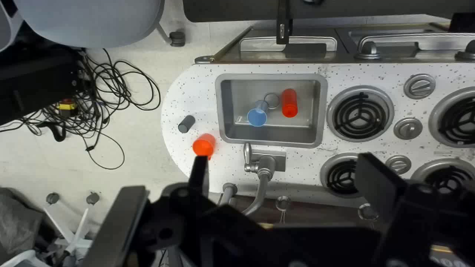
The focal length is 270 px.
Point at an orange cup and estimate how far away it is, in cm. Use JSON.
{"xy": [203, 144], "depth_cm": 69.0}
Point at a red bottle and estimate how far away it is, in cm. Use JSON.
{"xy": [289, 103], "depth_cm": 58.9}
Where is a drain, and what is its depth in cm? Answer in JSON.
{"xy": [272, 101], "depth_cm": 66.2}
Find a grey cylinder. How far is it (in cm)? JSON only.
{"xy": [186, 123], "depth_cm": 67.9}
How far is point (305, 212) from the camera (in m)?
0.69
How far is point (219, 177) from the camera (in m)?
0.76
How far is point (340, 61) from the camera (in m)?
0.55
